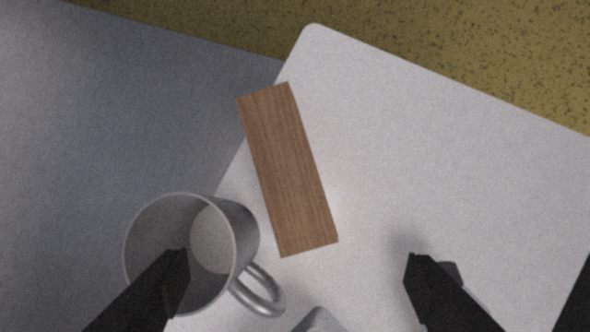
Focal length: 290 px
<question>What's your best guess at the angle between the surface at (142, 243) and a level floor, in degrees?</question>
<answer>87</answer>
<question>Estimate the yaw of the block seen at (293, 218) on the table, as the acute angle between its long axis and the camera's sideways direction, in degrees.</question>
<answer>73</answer>
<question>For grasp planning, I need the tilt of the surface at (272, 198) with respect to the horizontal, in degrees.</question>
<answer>0</answer>
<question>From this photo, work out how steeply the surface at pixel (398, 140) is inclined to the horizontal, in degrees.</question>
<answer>0</answer>
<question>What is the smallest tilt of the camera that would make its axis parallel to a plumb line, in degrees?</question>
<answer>10</answer>
